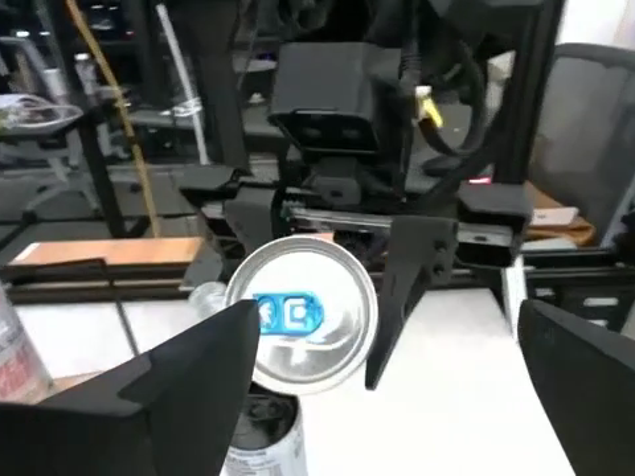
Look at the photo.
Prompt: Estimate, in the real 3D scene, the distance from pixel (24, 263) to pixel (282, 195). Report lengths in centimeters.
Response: approximately 62.6cm

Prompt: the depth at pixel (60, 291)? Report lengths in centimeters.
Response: approximately 62.8cm

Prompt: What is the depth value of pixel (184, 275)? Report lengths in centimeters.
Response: approximately 64.7cm

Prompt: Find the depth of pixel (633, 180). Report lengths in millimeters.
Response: approximately 821mm

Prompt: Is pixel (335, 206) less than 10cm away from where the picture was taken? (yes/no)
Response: no

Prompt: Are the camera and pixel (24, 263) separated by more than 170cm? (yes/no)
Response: no

